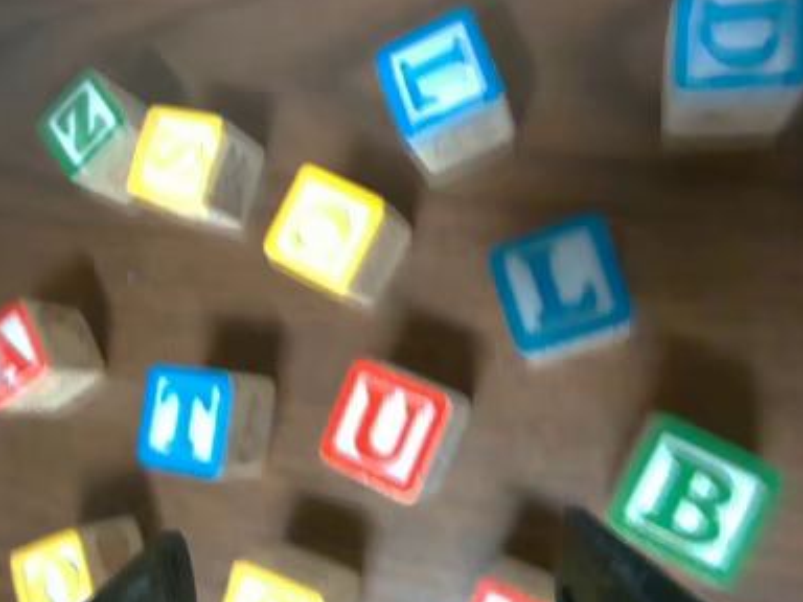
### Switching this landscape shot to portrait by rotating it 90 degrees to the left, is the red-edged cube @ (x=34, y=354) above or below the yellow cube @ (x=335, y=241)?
Below

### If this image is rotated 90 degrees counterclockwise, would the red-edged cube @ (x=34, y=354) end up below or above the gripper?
Below

